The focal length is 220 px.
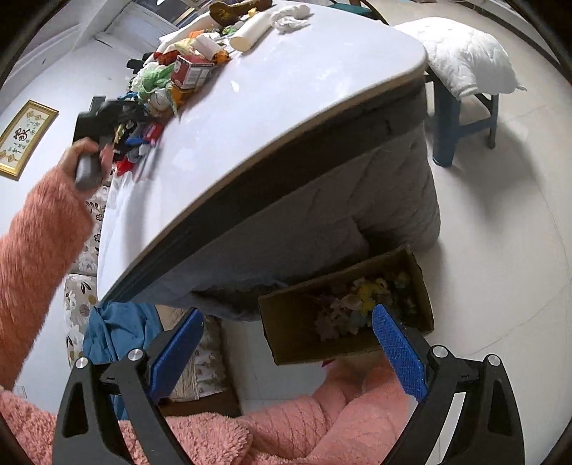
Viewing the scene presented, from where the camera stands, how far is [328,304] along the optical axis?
752 mm

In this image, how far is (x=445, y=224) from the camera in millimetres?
654

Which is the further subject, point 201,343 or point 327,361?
point 201,343

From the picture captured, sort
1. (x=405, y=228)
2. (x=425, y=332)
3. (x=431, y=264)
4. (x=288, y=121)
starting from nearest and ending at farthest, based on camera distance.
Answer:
(x=288, y=121), (x=425, y=332), (x=405, y=228), (x=431, y=264)

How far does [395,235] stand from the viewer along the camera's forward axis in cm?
48.5

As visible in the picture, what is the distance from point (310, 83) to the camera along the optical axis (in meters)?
0.156

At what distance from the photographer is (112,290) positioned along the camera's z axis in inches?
13.45

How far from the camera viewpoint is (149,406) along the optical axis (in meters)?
0.043

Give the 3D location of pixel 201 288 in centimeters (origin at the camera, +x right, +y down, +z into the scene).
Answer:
(-22.2, 10.2, 52.7)

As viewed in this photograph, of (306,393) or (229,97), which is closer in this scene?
(229,97)

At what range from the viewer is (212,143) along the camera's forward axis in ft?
0.687

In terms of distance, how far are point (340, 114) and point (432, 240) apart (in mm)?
625

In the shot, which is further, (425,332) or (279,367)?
(279,367)

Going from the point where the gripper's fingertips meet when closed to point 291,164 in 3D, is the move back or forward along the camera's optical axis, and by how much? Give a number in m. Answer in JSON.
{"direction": "forward", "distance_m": 0.061}

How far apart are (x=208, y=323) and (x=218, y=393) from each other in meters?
0.369

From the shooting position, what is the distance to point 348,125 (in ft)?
0.517

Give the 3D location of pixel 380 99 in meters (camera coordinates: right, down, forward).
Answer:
(0.074, -0.119, 0.135)

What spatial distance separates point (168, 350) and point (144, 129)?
0.473 meters

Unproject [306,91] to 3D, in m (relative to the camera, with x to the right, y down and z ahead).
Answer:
(0.016, -0.136, 0.156)

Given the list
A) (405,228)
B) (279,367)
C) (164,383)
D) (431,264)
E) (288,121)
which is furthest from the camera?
(279,367)

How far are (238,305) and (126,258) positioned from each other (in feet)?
1.377

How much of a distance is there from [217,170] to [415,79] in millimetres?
196

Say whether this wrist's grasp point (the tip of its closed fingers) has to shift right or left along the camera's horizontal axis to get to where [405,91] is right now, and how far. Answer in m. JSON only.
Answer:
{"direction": "right", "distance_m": 0.095}

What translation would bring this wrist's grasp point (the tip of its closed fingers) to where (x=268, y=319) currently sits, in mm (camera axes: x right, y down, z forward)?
(-52, 146, 415)

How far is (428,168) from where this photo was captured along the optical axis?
283 millimetres

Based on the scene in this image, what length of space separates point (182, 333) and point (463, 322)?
835 mm

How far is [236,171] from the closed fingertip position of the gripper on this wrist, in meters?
0.125
